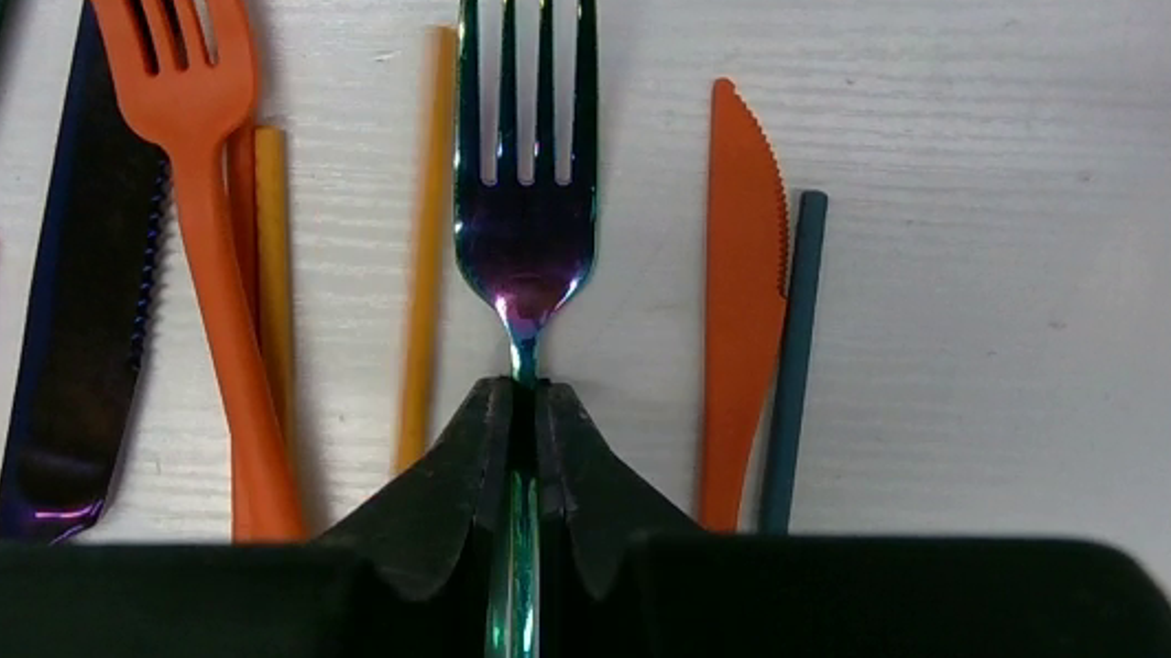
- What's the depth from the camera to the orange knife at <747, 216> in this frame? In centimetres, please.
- Somewhere near 14.5 centimetres.
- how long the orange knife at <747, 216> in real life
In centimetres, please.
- I'd say 7.0 centimetres.
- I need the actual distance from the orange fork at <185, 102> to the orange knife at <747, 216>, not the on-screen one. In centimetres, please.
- Best guess: 9.3 centimetres.
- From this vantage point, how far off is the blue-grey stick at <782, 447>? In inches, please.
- About 6.0 inches.
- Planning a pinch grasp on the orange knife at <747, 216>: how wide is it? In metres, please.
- Best guess: 0.013 metres.
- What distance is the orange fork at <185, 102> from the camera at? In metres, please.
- Depth: 0.136 metres.
